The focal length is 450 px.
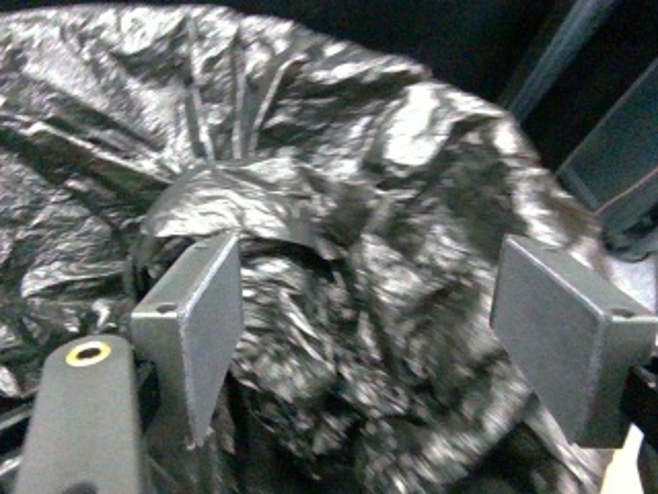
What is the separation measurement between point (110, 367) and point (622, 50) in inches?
59.84

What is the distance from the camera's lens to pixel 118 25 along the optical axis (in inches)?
7.43

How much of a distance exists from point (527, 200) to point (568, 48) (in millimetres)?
1388

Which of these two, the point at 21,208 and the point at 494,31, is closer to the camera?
the point at 21,208

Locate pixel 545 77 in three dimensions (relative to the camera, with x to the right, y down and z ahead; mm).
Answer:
(668, -523, 1377)

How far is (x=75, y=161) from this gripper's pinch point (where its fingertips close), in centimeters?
12.6

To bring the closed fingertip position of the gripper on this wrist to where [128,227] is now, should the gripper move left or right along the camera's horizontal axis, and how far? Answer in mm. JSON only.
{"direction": "left", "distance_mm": 91}

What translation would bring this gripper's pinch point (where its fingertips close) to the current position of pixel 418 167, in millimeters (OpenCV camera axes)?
(36, -45, 104)

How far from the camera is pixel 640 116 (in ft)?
4.03

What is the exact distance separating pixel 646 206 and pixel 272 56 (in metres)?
1.54

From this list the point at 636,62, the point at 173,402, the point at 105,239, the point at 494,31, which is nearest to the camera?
the point at 173,402

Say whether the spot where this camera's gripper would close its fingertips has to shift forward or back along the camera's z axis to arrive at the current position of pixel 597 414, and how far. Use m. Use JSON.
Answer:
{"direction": "back", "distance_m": 0.041}

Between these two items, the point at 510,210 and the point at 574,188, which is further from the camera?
the point at 574,188

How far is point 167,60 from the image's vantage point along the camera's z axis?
0.20m

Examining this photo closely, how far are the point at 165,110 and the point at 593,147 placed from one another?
4.844 feet

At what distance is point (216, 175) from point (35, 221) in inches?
2.74

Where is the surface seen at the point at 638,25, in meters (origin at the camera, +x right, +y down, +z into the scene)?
(0.811, -0.579, 1.171)

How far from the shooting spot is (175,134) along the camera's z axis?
197mm

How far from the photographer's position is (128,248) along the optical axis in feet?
0.61

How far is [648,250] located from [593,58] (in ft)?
2.25

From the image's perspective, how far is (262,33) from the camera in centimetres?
21.0

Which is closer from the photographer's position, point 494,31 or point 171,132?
point 171,132

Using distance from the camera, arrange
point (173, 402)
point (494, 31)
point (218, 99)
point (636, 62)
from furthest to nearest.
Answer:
1. point (494, 31)
2. point (636, 62)
3. point (218, 99)
4. point (173, 402)

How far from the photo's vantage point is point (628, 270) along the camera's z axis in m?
1.60

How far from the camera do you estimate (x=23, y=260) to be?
16.3cm

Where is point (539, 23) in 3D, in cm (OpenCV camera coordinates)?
(66.4, -70.3, 140.6)

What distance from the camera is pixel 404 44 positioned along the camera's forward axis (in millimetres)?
1385
